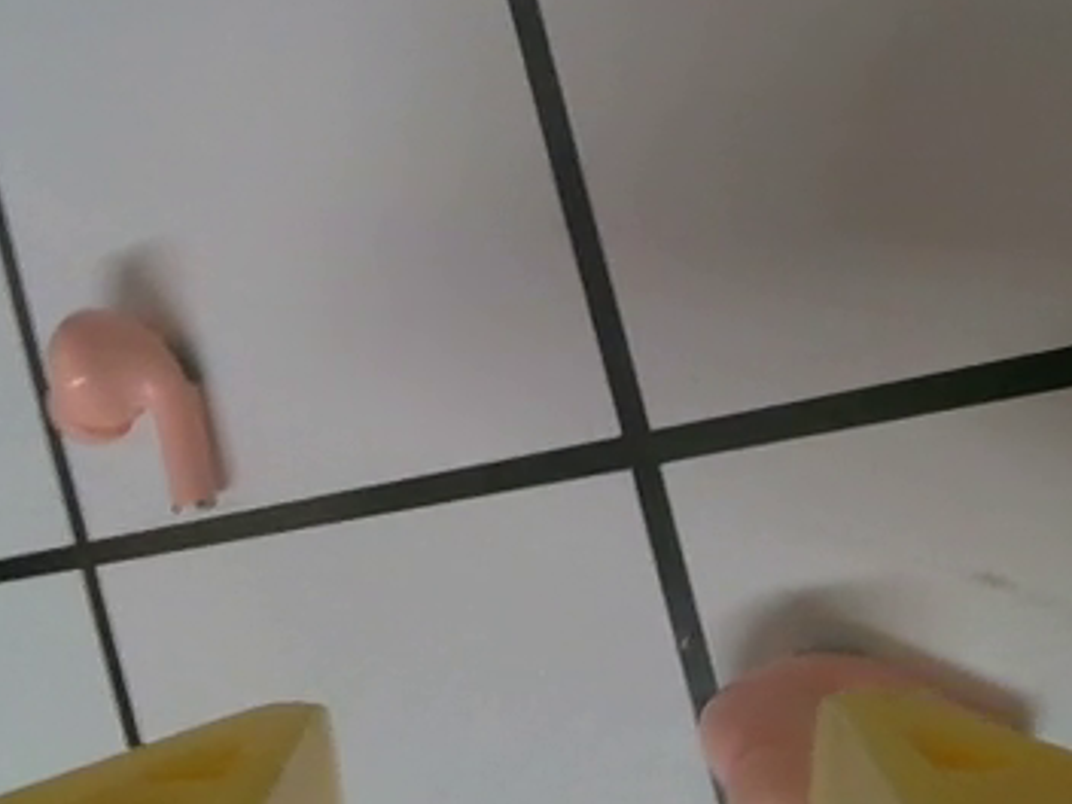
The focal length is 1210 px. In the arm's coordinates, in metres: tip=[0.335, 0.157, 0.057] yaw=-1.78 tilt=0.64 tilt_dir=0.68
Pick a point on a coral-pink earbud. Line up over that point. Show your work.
Coral-pink earbud: pixel (765, 726)
Where the gripper would land: (778, 596)
Gap right in the picture: about 0.002 m
Gap up in the picture: about -0.012 m
Picture right, in the arm's axes = (cos(yaw), sin(yaw)) = (cos(-1.78), sin(-1.78)) = (-0.208, -0.978)
Picture up, in the arm's axes = (-sin(yaw), cos(yaw)) = (0.978, -0.208)
Move = gap right * picture right + gap up * picture up = 0.002 * (-0.208, -0.978) + (-0.012) * (0.978, -0.208) = (-0.012, 0.001) m
Goal = tip + move = (0.335, 0.157) + (-0.012, 0.001) = (0.323, 0.158) m
Distance to move = sqrt((-0.012)^2 + 0.001^2) = 0.012 m
Lined up before the move (within 0.02 m)? 0.012 < 0.02, so yes
